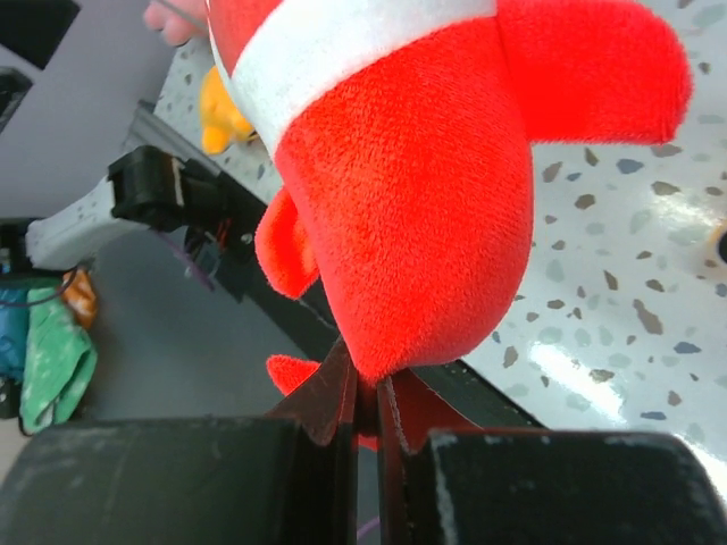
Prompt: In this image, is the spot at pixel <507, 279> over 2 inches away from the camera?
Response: Yep.

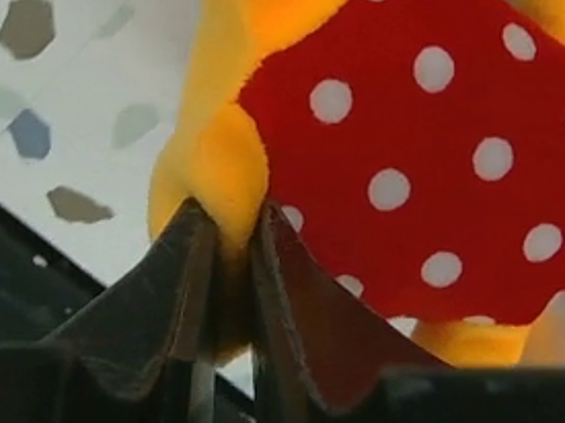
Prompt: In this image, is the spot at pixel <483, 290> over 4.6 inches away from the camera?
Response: Yep.

